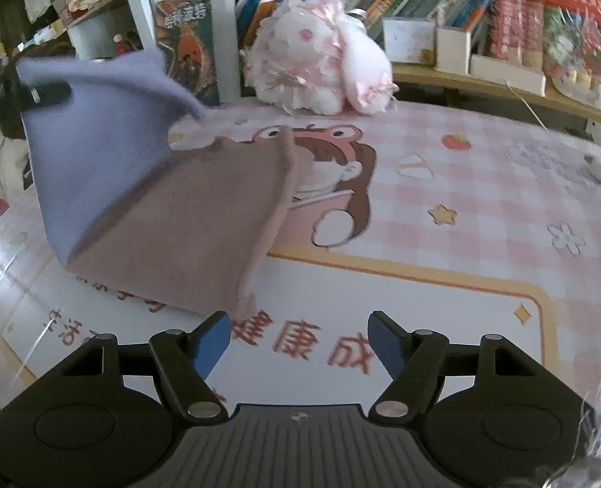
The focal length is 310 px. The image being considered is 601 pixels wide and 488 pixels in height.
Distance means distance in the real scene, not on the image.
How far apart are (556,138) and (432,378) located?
1.497 feet

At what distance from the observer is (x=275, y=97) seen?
1.451 ft

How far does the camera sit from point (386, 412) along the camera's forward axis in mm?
55

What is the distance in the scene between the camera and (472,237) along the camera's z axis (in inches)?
9.34

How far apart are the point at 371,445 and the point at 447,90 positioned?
0.547 meters

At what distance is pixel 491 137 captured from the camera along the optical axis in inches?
13.31

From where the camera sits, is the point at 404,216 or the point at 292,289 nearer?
the point at 292,289

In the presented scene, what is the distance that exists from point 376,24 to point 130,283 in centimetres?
50.6

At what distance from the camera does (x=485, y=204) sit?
0.852 ft

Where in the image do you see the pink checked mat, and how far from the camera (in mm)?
(456, 195), 274 mm

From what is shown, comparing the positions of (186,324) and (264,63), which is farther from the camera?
(264,63)

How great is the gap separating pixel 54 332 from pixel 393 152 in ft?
1.294

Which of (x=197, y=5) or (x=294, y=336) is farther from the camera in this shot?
(x=197, y=5)

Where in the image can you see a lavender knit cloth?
(94, 144)

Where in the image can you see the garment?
[192, 234]

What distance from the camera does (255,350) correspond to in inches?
7.92

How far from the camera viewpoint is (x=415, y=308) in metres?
0.204

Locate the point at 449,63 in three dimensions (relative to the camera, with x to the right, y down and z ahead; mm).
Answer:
(230, -277, 394)

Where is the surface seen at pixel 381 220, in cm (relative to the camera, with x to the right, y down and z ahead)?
(6.9, -2.0, 26.7)

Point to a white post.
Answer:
(133, 0)

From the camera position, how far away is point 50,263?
0.958 ft
